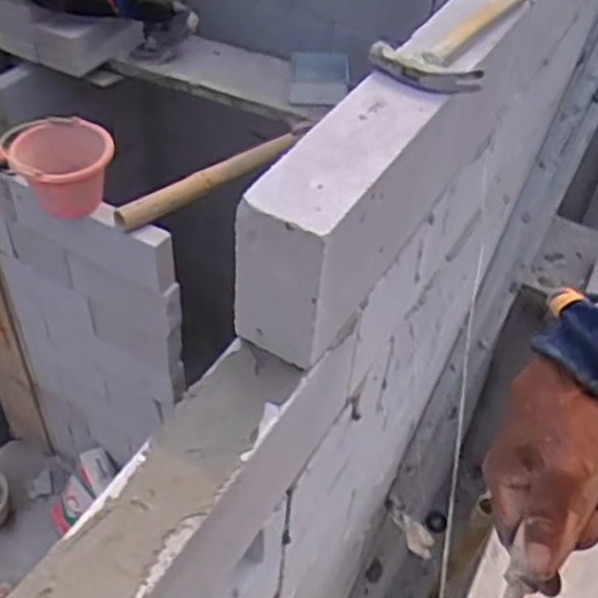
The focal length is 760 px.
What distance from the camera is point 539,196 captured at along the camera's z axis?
196.7 centimetres

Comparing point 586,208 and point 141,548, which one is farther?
point 586,208

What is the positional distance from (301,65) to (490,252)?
1370mm

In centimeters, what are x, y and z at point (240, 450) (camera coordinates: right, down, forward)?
(-6.1, 15.5, 79.1)

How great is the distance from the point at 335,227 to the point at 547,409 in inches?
11.71

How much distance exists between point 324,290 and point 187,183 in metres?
1.80

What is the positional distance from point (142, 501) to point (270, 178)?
342 mm

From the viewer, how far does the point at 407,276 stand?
112.7cm

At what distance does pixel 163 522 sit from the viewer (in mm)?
729

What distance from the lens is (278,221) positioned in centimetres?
72.5

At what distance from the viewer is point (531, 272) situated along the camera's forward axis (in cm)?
214.3

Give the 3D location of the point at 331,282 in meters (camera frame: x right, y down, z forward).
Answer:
(0.033, -0.017, 0.791)

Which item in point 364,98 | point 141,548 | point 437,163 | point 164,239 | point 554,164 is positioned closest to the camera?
point 141,548

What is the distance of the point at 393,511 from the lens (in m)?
2.10

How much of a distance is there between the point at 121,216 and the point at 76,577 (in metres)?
1.82

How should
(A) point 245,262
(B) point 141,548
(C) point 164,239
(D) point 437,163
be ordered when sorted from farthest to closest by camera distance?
(C) point 164,239
(D) point 437,163
(A) point 245,262
(B) point 141,548

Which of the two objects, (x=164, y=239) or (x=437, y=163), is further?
(x=164, y=239)

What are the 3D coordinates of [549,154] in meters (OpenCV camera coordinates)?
(0.613, -0.356, 1.900)

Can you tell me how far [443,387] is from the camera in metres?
2.01

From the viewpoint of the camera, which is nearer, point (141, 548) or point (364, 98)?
point (141, 548)

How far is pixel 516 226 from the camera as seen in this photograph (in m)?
1.93

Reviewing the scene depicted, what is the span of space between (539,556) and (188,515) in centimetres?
36.1

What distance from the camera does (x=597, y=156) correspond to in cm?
266.4
